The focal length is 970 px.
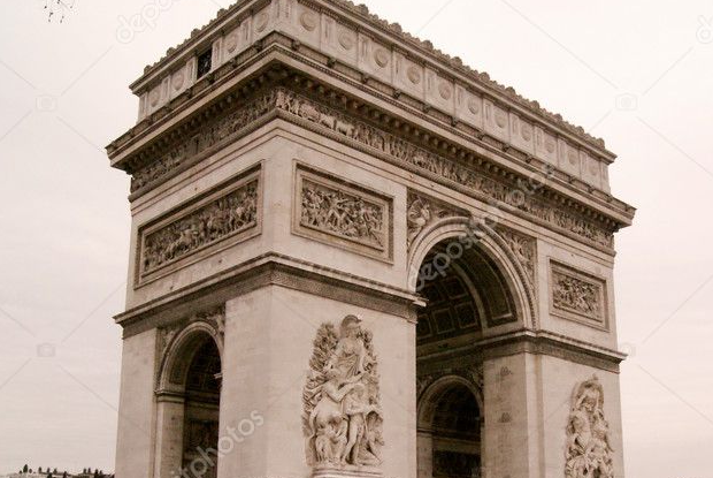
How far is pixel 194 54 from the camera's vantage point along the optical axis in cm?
3226

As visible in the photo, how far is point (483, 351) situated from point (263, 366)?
11.6 metres

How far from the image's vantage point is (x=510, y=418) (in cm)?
3304

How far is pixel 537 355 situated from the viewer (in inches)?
1322

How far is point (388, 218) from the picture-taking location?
29682mm

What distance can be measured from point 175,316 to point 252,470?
676cm

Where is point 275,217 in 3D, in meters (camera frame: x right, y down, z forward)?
(-2.17, -0.58, 26.35)

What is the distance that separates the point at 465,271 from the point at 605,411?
25.5 ft

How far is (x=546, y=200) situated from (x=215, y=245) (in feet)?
43.9

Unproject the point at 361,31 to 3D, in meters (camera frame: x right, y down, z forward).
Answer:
(0.18, -6.40, 30.49)

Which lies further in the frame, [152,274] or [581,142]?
[581,142]

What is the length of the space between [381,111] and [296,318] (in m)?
7.36

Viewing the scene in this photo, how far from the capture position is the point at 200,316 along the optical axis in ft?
93.8

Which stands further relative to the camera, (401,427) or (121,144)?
(121,144)

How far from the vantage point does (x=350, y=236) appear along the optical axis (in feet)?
93.0

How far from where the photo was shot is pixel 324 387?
85.6 ft

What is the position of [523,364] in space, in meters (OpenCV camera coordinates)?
(5.77, 4.32, 33.05)

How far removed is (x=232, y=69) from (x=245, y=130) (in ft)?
6.12

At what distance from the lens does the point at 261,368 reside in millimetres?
25478

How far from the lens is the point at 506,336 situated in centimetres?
3369
